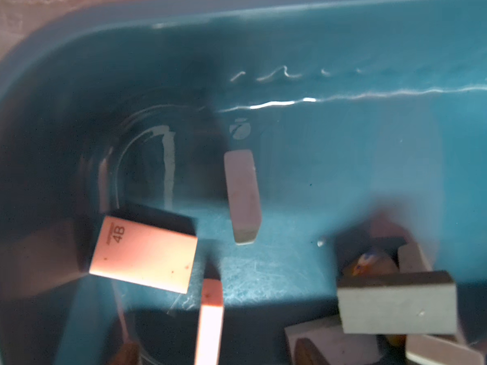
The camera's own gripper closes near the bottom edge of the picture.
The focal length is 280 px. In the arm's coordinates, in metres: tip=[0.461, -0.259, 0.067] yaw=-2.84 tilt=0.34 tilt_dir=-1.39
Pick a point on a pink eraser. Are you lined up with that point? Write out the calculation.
Pink eraser: at (210, 316)
Where the gripper would land: (214, 315)
Error right in the picture ≈ -0.001 m
Error up in the picture ≈ -0.001 m
Picture right, in the arm's axes = (cos(yaw), sin(yaw)) = (cos(-2.84), sin(-2.84)) = (-0.955, -0.297)
Picture up, in the arm's axes = (-sin(yaw), cos(yaw)) = (0.297, -0.955)
Move = error right * picture right + error up * picture up = -0.001 * (-0.955, -0.297) + (-0.001) * (0.297, -0.955) = (0.001, 0.001) m
New position = tip + move = (0.461, -0.259) + (0.001, 0.001) = (0.462, -0.258) m
Length of the move = sqrt(0.001^2 + 0.001^2) = 0.001 m
Lined up (within 0.02 m)? 0.001 < 0.02, so yes
